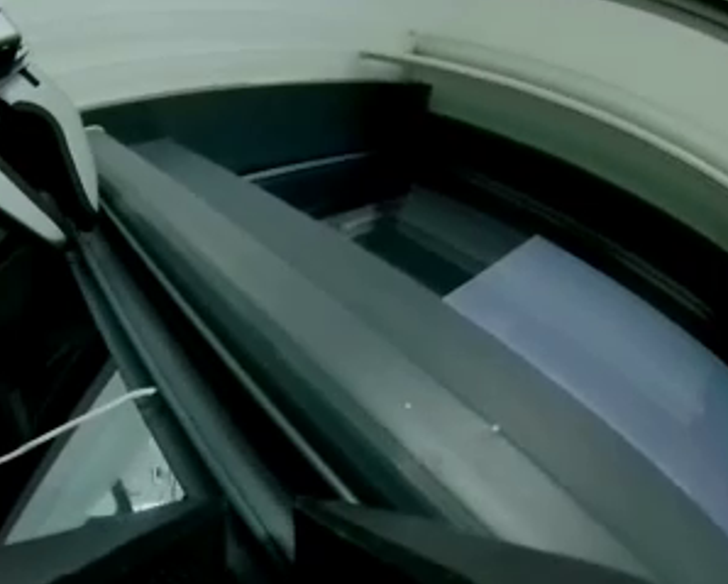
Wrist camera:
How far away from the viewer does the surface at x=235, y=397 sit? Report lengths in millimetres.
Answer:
127 mm
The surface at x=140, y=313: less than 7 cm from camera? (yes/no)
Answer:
No
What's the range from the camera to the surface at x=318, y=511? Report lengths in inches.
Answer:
3.5 in
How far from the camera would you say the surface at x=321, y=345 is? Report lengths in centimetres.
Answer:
13.1 cm
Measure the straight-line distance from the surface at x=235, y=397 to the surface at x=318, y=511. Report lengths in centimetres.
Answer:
5.6 cm
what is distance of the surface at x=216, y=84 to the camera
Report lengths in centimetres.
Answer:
45.7 cm
